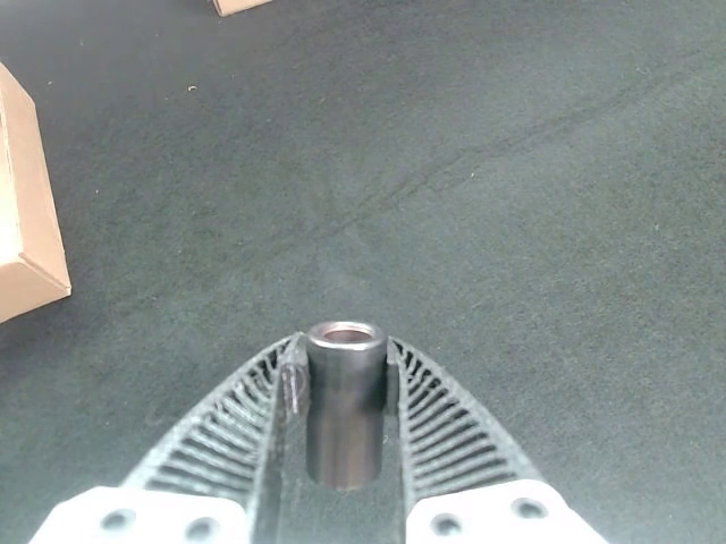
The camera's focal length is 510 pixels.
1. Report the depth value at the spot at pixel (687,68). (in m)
0.304
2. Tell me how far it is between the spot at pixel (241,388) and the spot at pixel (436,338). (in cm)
15.2
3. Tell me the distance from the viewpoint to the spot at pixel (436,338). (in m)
0.244
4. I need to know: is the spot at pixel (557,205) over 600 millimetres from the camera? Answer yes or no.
no
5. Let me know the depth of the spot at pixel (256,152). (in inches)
12.2
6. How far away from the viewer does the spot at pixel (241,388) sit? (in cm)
10.6
